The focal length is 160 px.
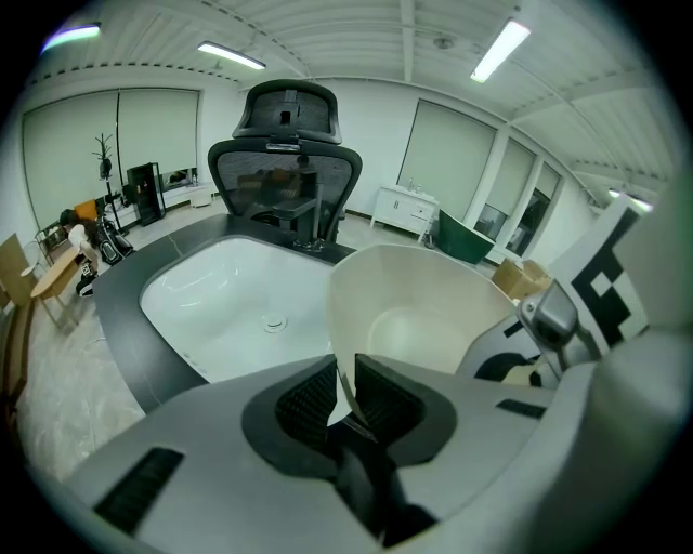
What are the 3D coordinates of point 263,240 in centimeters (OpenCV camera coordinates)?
(-21.1, -9.1, 39.1)

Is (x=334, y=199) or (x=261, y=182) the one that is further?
(x=334, y=199)

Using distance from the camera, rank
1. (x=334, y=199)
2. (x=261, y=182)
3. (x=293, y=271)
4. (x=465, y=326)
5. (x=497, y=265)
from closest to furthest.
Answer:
(x=465, y=326), (x=293, y=271), (x=261, y=182), (x=334, y=199), (x=497, y=265)

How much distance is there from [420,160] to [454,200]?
1.03m

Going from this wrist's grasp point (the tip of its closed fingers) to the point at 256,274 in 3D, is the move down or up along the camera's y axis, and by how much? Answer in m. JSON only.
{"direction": "up", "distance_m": 0.058}

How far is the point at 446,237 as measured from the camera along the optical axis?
2592 millimetres

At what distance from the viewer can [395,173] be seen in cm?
276.5

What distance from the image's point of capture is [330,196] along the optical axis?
0.57m

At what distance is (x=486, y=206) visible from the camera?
2.63 meters

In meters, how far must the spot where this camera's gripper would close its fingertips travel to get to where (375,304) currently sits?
0.13

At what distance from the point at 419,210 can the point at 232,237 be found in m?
2.90

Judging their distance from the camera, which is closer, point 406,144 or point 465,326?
point 465,326

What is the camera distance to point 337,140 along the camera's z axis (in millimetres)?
425

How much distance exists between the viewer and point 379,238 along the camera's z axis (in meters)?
2.60

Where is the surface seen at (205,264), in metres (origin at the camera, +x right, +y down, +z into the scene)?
(-0.332, -0.027, 0.316)

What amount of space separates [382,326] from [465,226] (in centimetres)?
292.2

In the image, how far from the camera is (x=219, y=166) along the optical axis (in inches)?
15.05

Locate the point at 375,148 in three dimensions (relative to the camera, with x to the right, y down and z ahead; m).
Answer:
(0.555, -2.408, 2.604)

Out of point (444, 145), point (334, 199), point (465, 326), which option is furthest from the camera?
point (444, 145)

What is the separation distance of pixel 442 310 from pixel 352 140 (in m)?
3.54

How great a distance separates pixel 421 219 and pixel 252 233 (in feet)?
9.47

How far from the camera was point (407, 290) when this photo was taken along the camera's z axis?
0.27 metres

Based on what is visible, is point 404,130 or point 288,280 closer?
point 288,280

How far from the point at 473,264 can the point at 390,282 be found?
11.255 feet

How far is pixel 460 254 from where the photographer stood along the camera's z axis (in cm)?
260.2

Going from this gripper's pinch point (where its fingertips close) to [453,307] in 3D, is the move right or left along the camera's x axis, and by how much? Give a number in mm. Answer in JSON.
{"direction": "right", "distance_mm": 180}

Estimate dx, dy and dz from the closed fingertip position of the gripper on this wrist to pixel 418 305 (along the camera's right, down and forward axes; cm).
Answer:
(11.9, -0.1, 15.9)
